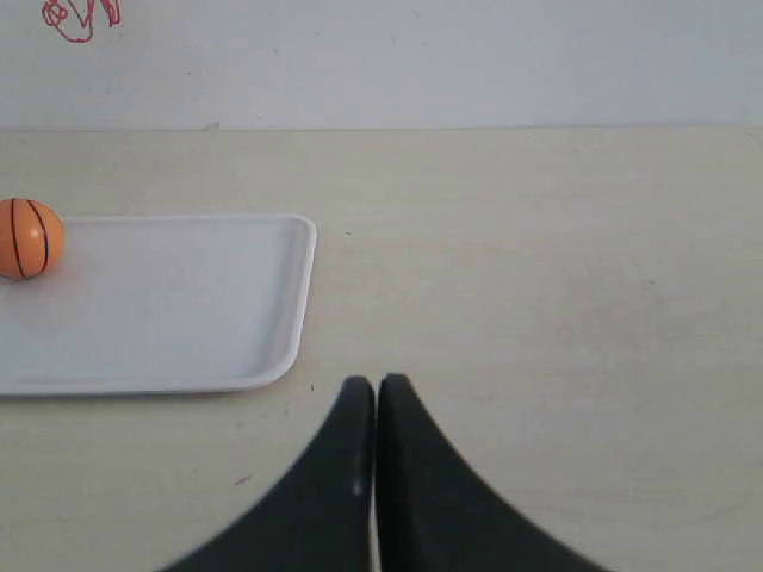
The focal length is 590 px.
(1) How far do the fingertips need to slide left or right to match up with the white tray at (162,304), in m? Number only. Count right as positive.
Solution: -0.151
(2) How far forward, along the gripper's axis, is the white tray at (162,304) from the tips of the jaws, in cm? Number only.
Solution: 28.5
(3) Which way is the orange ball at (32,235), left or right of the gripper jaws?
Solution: left
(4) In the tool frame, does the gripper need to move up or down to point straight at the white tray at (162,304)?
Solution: down
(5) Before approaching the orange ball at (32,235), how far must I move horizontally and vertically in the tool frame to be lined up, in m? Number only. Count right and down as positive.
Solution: -0.247, 0.060
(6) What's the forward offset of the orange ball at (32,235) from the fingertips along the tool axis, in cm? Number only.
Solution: 31.1
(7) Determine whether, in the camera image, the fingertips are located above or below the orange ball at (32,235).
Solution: below
